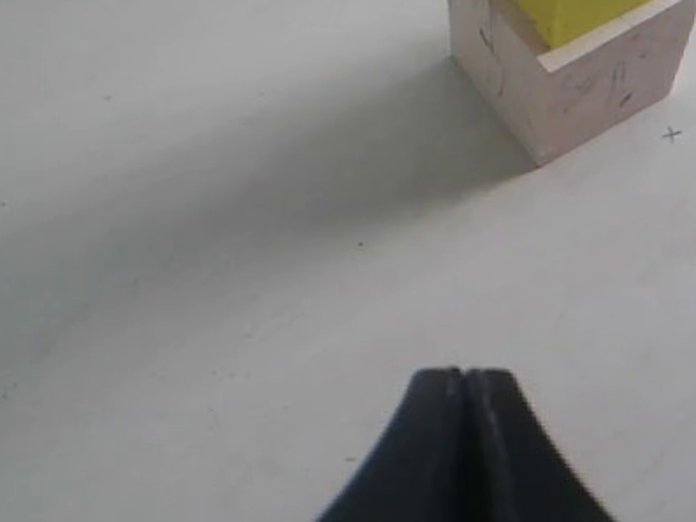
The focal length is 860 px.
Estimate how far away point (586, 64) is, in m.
0.350
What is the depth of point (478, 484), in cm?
9.3
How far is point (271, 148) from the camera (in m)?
0.419
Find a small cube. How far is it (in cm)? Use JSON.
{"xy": [558, 97], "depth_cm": 36.0}
